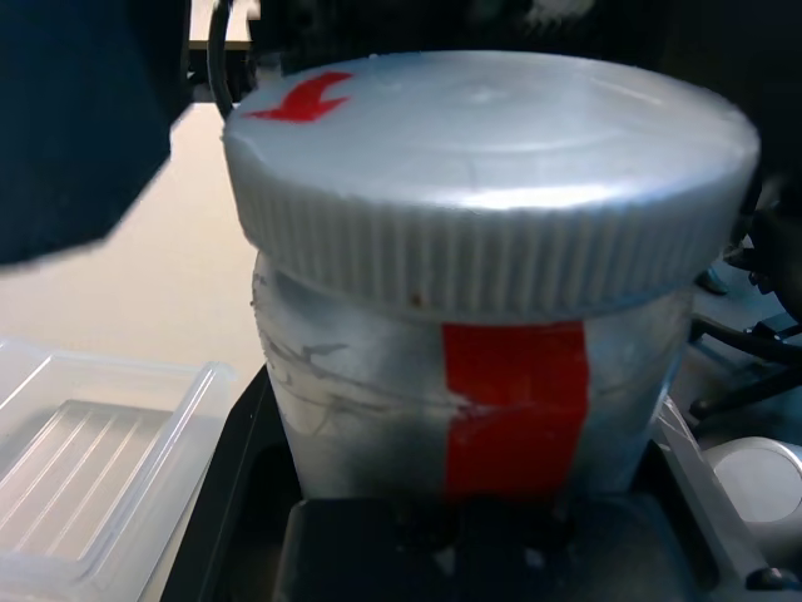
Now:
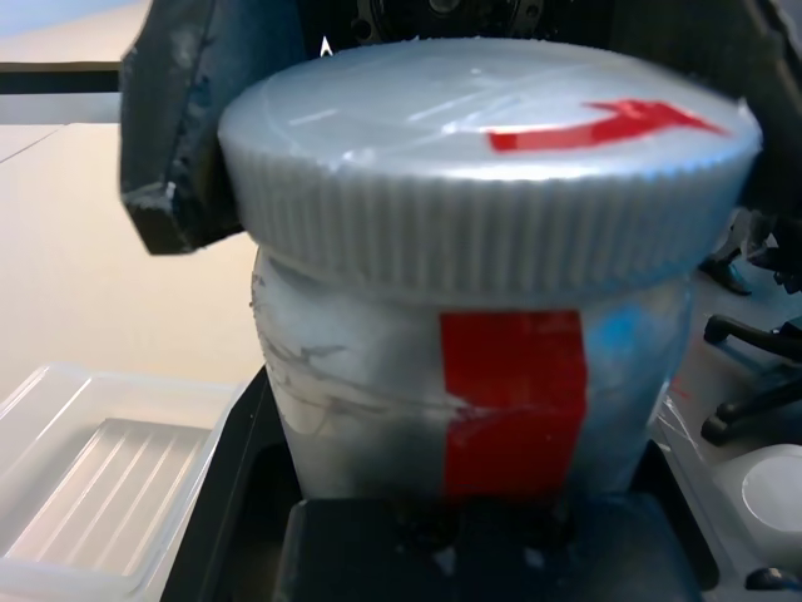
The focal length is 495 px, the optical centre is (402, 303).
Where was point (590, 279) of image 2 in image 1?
moved
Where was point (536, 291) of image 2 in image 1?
moved
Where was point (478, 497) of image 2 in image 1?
on the gripper
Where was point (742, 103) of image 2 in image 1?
moved
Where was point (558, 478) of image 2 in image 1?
on the gripper
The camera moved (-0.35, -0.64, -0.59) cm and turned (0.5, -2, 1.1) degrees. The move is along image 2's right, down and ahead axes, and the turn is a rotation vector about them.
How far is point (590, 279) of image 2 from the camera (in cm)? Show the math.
In image 1: it moved, so can't triangulate
Estimated depth ≈ 5.3 cm
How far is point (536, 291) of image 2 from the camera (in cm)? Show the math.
In image 1: it moved, so can't triangulate
Estimated depth ≈ 5.3 cm
